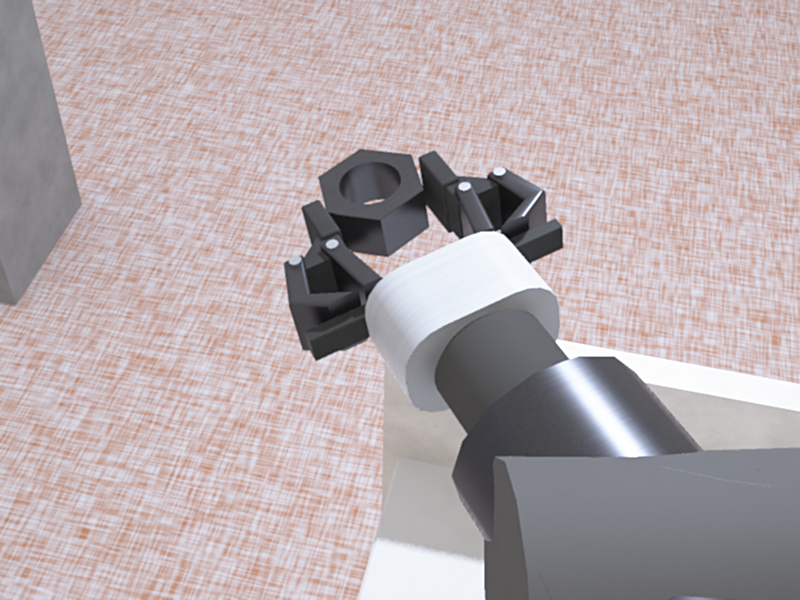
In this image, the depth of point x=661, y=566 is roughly 27 centimetres.
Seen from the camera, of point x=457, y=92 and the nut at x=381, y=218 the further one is point x=457, y=92.
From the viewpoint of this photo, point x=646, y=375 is 63 centimetres away.
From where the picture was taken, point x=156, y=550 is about 139 centimetres away.
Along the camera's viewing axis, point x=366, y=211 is 42 centimetres out.
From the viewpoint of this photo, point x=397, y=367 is 37 centimetres away.
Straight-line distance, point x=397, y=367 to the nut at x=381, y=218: 7 centimetres.
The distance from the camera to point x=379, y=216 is 42 centimetres.
